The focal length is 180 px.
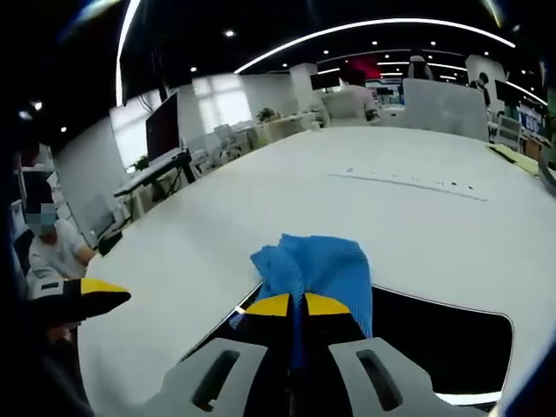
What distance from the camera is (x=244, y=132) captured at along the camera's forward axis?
3662mm

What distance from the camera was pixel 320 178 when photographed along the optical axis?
331mm

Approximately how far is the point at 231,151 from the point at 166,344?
3909 millimetres

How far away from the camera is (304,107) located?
5.126 m

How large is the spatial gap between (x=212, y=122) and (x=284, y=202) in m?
4.627

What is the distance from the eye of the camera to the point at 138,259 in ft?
0.787

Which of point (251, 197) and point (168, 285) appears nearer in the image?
point (168, 285)

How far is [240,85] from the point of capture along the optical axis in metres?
4.066

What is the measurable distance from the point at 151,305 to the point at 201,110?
15.616ft

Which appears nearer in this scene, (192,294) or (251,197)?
(192,294)

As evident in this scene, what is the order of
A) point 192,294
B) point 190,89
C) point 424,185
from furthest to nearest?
1. point 190,89
2. point 424,185
3. point 192,294

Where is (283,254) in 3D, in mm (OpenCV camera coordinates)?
(-4, 31, 136)

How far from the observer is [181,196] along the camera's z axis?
0.480 m

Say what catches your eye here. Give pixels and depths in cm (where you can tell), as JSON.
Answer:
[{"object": "mirror", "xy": [443, 347]}, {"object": "blue cloth", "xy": [317, 263], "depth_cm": 12.4}]

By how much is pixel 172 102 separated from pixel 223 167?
0.339m

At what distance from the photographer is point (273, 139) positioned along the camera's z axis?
11.087 feet

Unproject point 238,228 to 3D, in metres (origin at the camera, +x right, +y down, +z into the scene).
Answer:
(-0.072, 0.021, 0.250)

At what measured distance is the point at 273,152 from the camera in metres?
0.634
